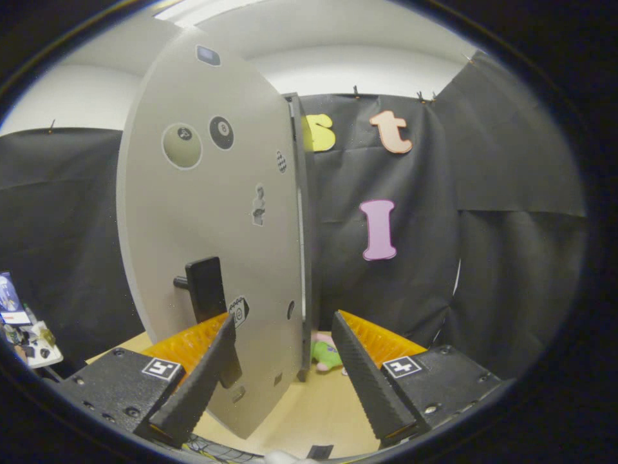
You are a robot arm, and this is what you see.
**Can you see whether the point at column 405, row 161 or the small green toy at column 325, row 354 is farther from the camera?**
the point at column 405, row 161

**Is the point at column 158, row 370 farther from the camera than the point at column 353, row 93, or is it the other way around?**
the point at column 353, row 93

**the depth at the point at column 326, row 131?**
around 96.8 centimeters

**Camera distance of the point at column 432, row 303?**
around 94.8 centimeters

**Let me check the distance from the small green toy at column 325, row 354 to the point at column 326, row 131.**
around 111.9 centimeters

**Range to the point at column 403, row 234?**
around 95.8 centimeters

